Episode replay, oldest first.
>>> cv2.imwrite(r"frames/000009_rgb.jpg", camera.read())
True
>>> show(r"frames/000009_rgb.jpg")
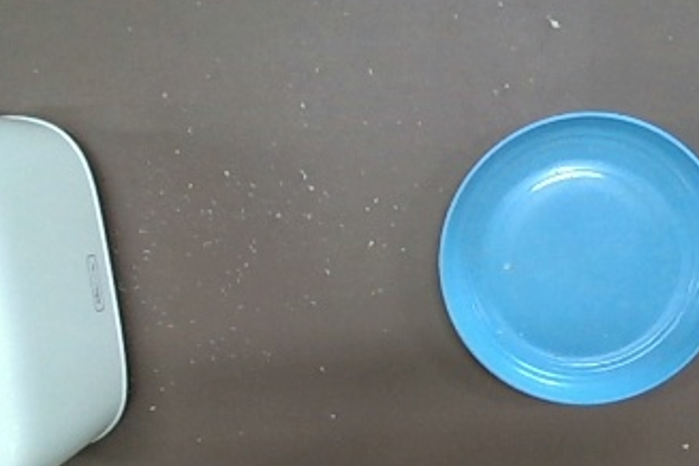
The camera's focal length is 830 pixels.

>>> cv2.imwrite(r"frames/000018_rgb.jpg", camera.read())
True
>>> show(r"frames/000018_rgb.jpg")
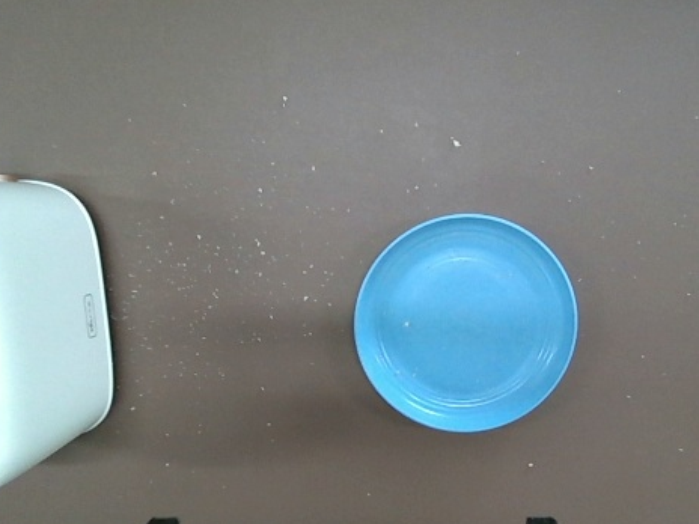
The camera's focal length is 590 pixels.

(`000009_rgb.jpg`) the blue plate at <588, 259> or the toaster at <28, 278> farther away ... the blue plate
